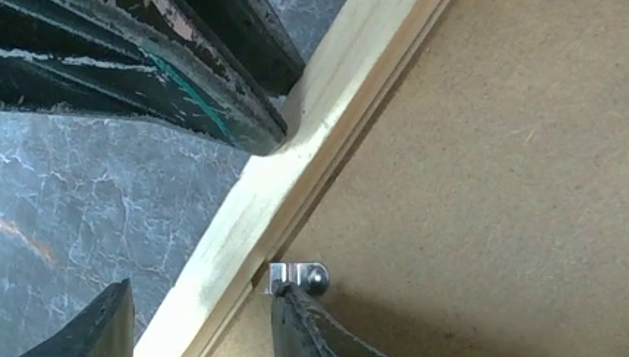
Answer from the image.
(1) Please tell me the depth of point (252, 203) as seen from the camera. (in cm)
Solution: 14.9
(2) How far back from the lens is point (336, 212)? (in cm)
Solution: 14.7
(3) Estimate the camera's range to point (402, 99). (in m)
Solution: 0.139
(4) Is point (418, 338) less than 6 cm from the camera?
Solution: nope
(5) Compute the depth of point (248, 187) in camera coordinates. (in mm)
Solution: 151
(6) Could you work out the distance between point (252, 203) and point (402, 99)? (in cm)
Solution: 4.1
